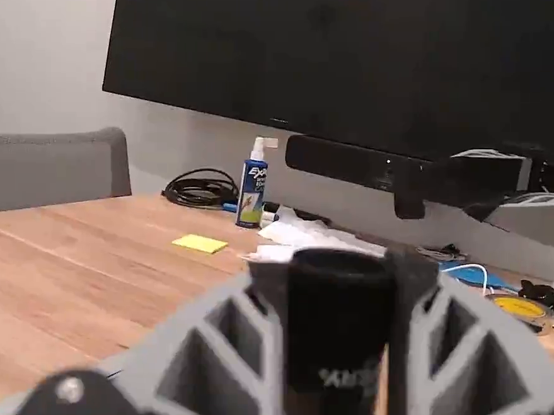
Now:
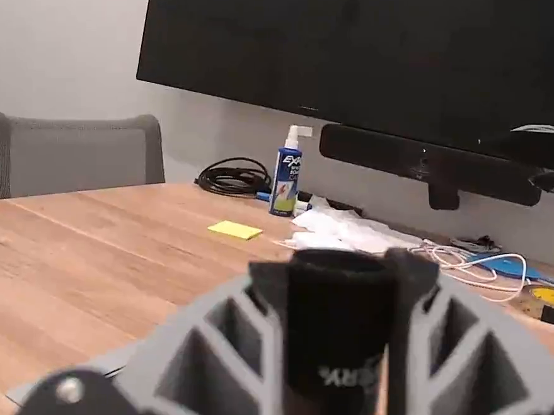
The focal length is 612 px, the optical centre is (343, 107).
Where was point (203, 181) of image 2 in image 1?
[170, 193]
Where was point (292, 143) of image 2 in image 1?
[257, 155]
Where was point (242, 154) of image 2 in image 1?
[209, 165]
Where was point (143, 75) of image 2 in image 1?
[109, 87]
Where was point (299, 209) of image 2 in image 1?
[266, 220]
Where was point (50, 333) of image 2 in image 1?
[12, 356]
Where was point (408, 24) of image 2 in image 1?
[373, 35]
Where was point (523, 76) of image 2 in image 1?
[487, 86]
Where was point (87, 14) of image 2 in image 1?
[55, 24]
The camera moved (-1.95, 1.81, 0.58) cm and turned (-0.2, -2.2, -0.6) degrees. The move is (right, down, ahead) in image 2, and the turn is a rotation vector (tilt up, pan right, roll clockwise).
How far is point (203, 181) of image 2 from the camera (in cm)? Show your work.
Same point in image 1: (170, 193)
Lens distortion: small
Corrected for the turn = (170, 193) rotated by (0.2, 2.2, 0.6) degrees = (194, 188)
Disparity in x = 194 - 203 = -9 px, too small to triangulate
Estimated depth ≈ 140.9 cm
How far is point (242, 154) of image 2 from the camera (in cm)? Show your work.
Same point in image 1: (209, 165)
Lens distortion: small
Corrected for the turn = (209, 165) rotated by (0.2, 2.2, 0.6) degrees = (233, 161)
Disparity in x = 233 - 242 = -9 px, too small to triangulate
Estimated depth ≈ 156.8 cm
